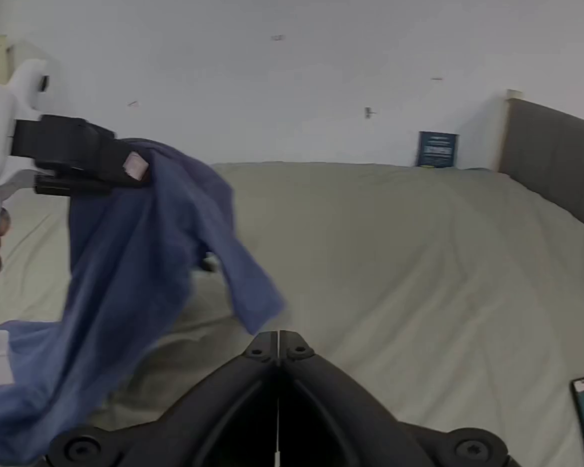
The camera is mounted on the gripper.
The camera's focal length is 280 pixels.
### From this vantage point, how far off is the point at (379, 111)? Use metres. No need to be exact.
0.99

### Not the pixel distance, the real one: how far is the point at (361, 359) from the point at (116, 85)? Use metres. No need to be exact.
1.33

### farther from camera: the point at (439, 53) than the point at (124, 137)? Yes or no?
no

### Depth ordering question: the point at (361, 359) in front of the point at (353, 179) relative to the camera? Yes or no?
yes

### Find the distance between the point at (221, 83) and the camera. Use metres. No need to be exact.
0.97

